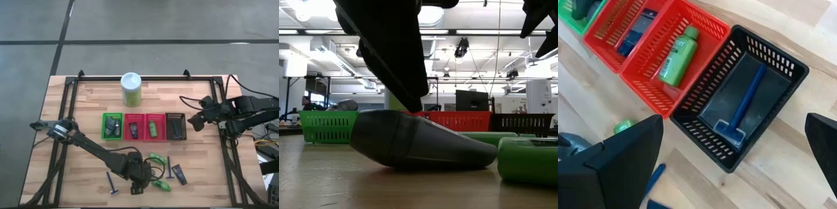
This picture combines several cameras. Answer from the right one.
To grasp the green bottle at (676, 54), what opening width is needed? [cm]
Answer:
3.5
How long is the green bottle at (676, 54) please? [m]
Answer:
0.099
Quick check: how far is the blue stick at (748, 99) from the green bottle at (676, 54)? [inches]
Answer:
5.2
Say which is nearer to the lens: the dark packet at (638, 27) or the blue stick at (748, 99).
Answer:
blue stick
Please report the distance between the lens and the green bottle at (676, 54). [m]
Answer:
0.334
